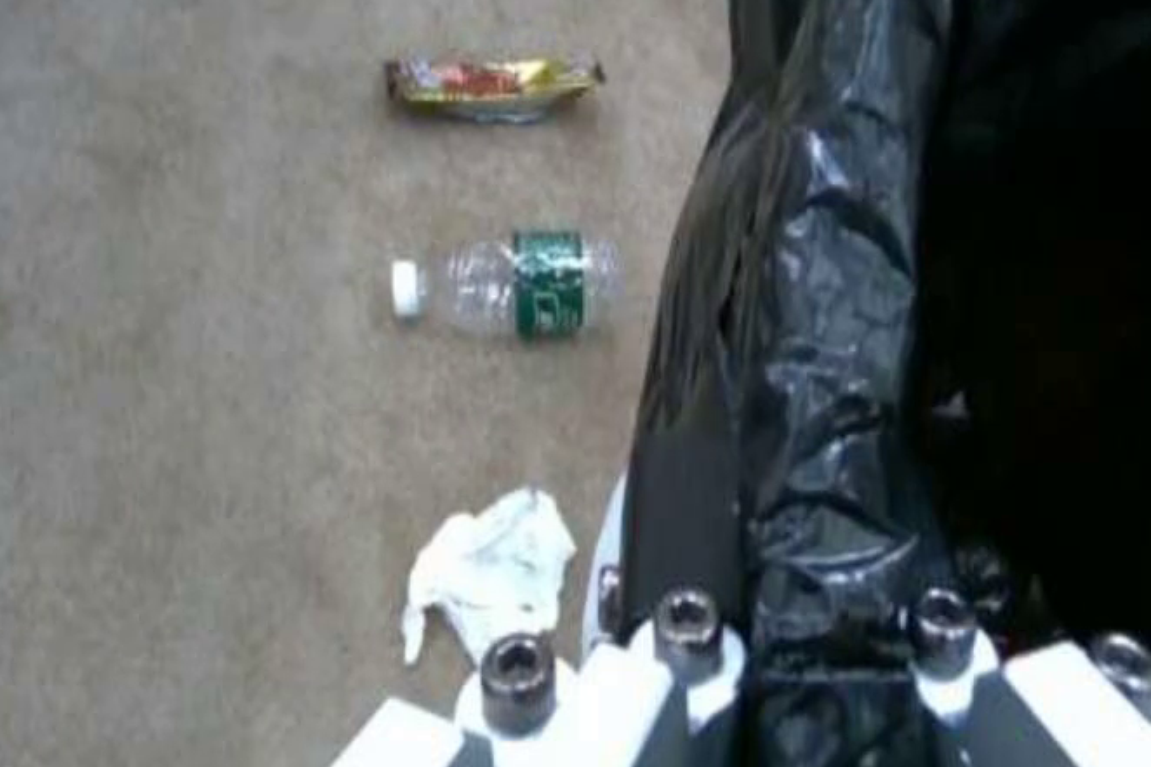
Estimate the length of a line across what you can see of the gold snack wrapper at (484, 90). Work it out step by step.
True size ≈ 18.2 cm
Edge pixels: (386, 90), (588, 90)
Size in pixels = 588 - 386 = 202 px
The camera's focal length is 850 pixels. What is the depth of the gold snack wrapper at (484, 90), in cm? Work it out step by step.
Depth = focal length × true size / size in pixels = 850 × 18.2 / 202 = 76.6 cm
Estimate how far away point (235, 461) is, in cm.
57.3
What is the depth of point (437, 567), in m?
0.57
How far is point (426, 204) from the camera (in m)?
0.72
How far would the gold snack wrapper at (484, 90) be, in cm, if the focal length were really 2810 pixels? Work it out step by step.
Depth = focal length × true size / size in pixels = 2810 × 18.2 / 202 = 253.2 cm
